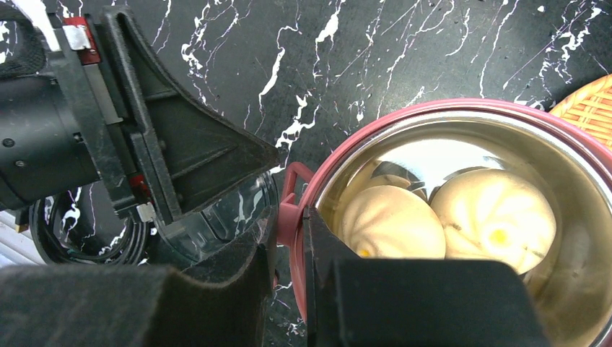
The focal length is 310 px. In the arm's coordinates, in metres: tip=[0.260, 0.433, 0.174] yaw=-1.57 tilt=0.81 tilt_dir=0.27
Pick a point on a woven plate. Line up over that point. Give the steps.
Woven plate: at (585, 108)
Spot straight below the gripper: (290, 213)
Offset right in the picture ≈ 0.186 m
Offset up in the picture ≈ 0.058 m
Picture right, in the arm's axes = (cos(yaw), sin(yaw)) = (cos(-1.57), sin(-1.57)) = (0.001, -1.000)
Picture up, in the arm's axes = (-sin(yaw), cos(yaw)) = (1.000, 0.001)
Move = offset right × picture right + offset up × picture up = 0.186 × (0.001, -1.000) + 0.058 × (1.000, 0.001) = (0.058, -0.186) m
Target = tip + move = (0.260, 0.433) + (0.058, -0.186) = (0.318, 0.247) m
Distance to move = √(0.058² + (-0.186)²) = 0.195 m
Lined up already (within 0.02 m)? 0.195 ≥ 0.02, so no
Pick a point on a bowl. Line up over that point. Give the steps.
Bowl: at (442, 139)
Spot straight below the gripper: (290, 213)
Offset right in the picture ≈ 0.070 m
Offset up in the picture ≈ 0.035 m
Picture right, in the arm's axes = (cos(yaw), sin(yaw)) = (cos(-1.57), sin(-1.57)) = (0.001, -1.000)
Picture up, in the arm's axes = (-sin(yaw), cos(yaw)) = (1.000, 0.001)
Move = offset right × picture right + offset up × picture up = 0.070 × (0.001, -1.000) + 0.035 × (1.000, 0.001) = (0.035, -0.070) m
Target = tip + move = (0.260, 0.433) + (0.035, -0.070) = (0.295, 0.363) m
Distance to move = √(0.035² + (-0.070)²) = 0.078 m
Lined up already (within 0.02 m)? 0.078 ≥ 0.02, so no
